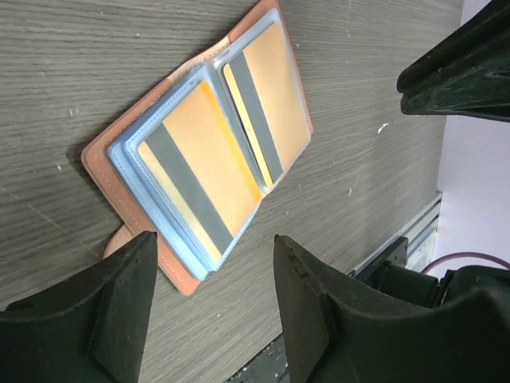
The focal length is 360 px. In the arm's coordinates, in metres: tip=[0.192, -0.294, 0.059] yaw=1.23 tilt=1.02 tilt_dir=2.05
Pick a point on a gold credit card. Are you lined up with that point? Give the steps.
Gold credit card: at (259, 73)
Going straight down, the gripper lands at: (161, 226)
Gap right in the picture ~ 0.065 m
Gap up in the picture ~ 0.076 m
Picture right, in the arm's axes = (cos(yaw), sin(yaw)) = (cos(1.23), sin(1.23)) = (0.334, 0.942)
Picture up, in the arm's axes = (-sin(yaw), cos(yaw)) = (-0.942, 0.334)
Move = gap right * picture right + gap up * picture up = 0.065 * (0.334, 0.942) + 0.076 * (-0.942, 0.334) = (-0.050, 0.087) m
New position = tip + move = (0.192, -0.294) + (-0.050, 0.087) = (0.142, -0.207) m
Distance to move = sqrt((-0.050)**2 + 0.087**2) = 0.100 m
Lined up (within 0.02 m)? 0.100 >= 0.02, so no
